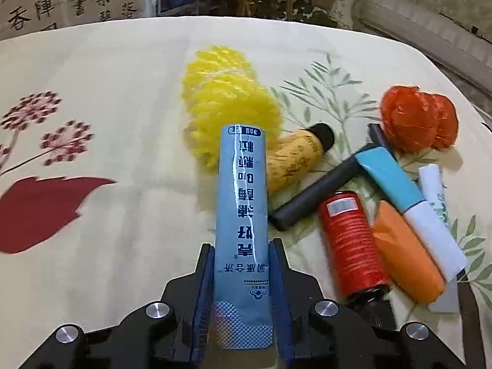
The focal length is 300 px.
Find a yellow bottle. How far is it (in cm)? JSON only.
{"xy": [293, 163], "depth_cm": 15.5}
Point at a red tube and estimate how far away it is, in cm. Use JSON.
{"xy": [352, 246], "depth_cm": 12.4}
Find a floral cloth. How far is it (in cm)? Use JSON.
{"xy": [16, 192], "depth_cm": 14.8}
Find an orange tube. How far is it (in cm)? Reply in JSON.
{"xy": [408, 256], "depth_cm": 12.6}
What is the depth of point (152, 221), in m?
0.148
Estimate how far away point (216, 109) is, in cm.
14.9
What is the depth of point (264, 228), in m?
0.114
